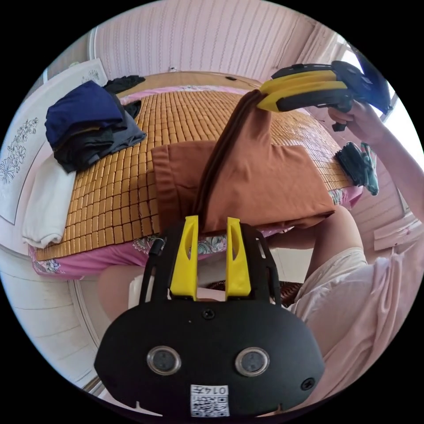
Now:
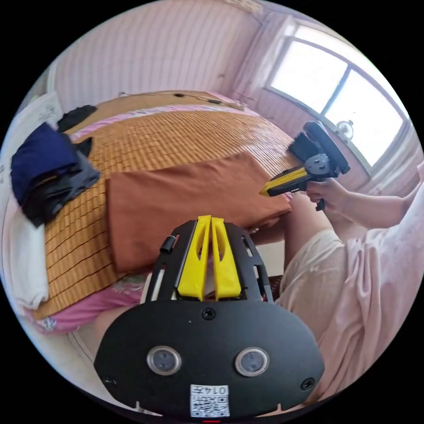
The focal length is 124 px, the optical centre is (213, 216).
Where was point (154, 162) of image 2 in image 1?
[202, 134]
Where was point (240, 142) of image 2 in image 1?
[289, 135]
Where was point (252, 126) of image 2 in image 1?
[303, 124]
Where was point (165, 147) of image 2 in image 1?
[214, 123]
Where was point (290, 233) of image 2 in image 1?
[322, 242]
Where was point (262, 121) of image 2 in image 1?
[313, 121]
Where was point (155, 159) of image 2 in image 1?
[204, 132]
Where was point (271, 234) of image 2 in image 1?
[300, 238]
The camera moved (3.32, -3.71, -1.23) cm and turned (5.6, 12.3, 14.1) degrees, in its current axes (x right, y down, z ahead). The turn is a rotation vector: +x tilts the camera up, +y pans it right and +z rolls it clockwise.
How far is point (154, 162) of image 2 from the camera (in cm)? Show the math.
In image 1: (202, 134)
Lens distortion: too large to triangulate
Depth by eye ≈ 49.8 cm
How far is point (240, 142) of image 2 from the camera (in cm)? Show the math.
In image 1: (289, 135)
Lens distortion: too large to triangulate
Depth by eye ≈ 78.6 cm
